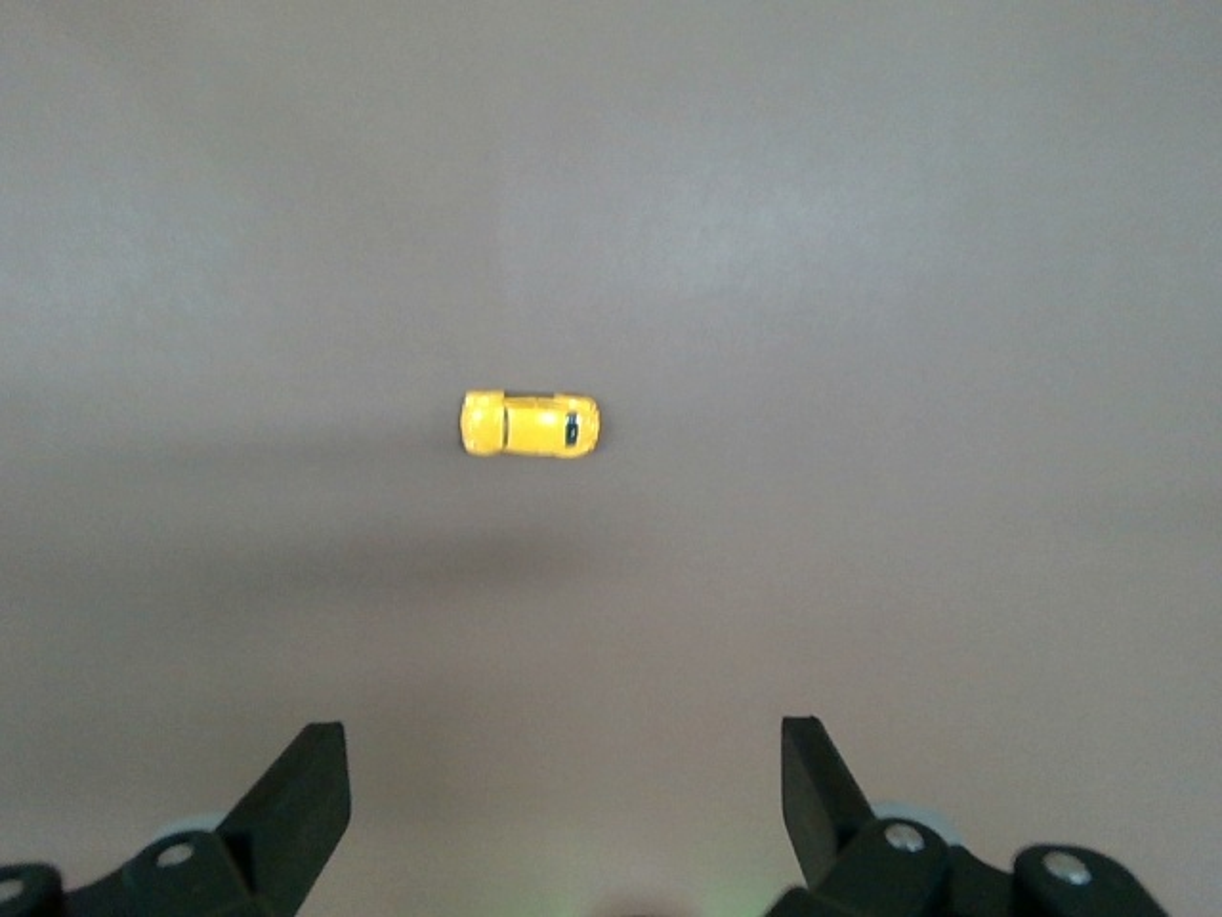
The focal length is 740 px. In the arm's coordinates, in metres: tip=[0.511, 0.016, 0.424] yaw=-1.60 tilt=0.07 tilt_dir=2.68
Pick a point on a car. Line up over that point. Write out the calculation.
Car: at (503, 421)
Spot straight below the gripper: (613, 438)
Gap right in the picture ≈ -0.081 m
Gap up in the picture ≈ 0.020 m
Picture right, in the arm's axes = (cos(yaw), sin(yaw)) = (cos(-1.60), sin(-1.60)) = (-0.029, -1.000)
Picture up, in the arm's axes = (-sin(yaw), cos(yaw)) = (1.000, -0.029)
Move = gap right * picture right + gap up * picture up = -0.081 * (-0.029, -1.000) + 0.020 * (1.000, -0.029) = (0.022, 0.080) m
New position = tip + move = (0.511, 0.016) + (0.022, 0.080) = (0.533, 0.096) m
Length of the move = sqrt(0.022^2 + 0.080^2) = 0.083 m
Lined up before moving (within 0.02 m)? 0.083 >= 0.02, so no
